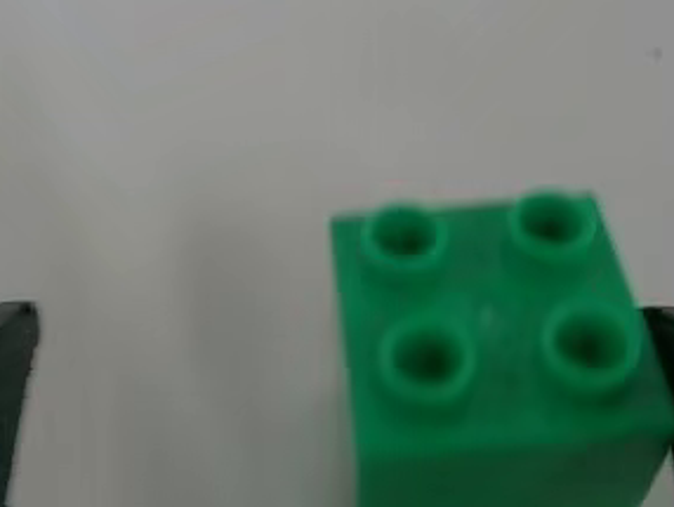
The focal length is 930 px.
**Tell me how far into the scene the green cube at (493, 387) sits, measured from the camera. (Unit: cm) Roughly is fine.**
9cm

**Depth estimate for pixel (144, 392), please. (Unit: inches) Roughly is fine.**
6in

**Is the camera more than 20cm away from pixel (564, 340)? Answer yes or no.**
no

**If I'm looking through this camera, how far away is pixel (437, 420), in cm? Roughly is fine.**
9cm

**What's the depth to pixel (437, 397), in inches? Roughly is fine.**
4in

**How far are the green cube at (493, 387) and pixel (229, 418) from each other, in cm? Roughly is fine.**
6cm

